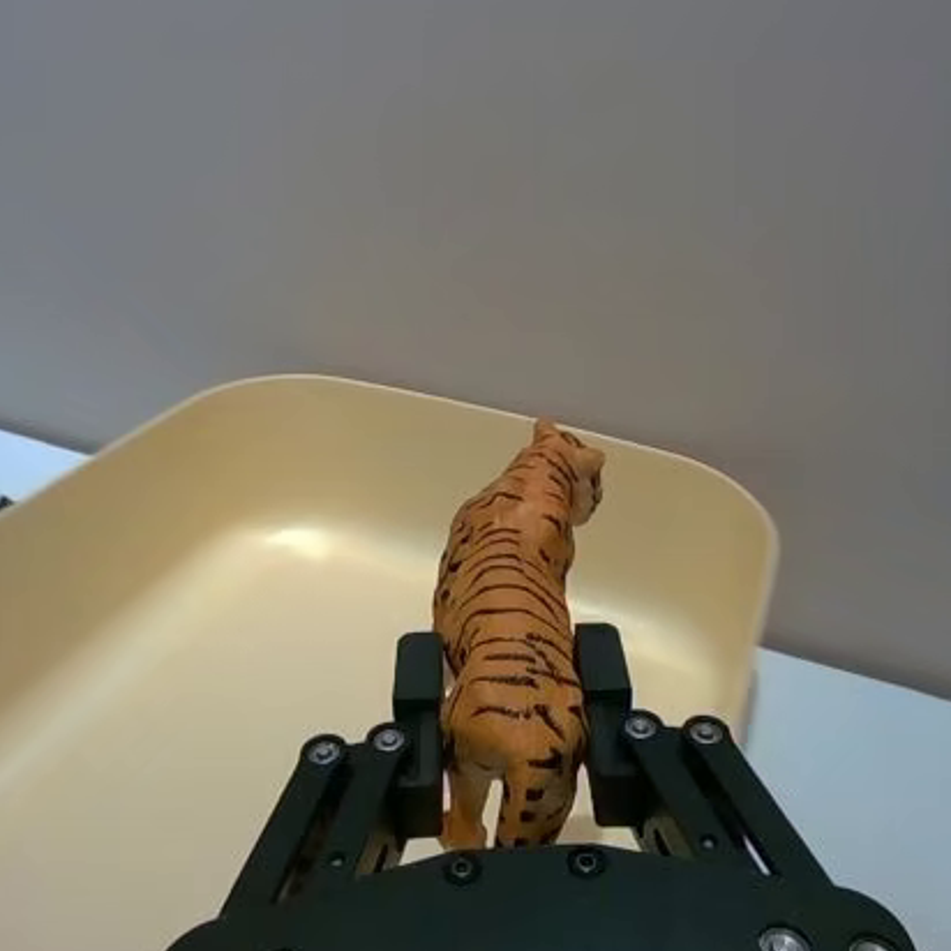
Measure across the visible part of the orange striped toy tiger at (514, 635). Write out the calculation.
True size ≈ 2.6 cm
Edges: (435, 630), (571, 639)
Size in the image = √((571 − 435)² + (639 − 630)²) = 136 px
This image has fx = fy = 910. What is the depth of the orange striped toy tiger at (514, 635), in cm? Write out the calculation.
Depth = focal length × true size ÷ size in the image = 910 × 2.6 ÷ 136 = 17.4 cm
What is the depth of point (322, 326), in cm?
39.7
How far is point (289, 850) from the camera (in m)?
0.136
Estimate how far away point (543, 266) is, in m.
0.340
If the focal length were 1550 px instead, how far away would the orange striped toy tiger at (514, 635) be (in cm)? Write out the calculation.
Depth = focal length × true size ÷ size in the image = 1550 × 2.6 ÷ 136 = 29.6 cm
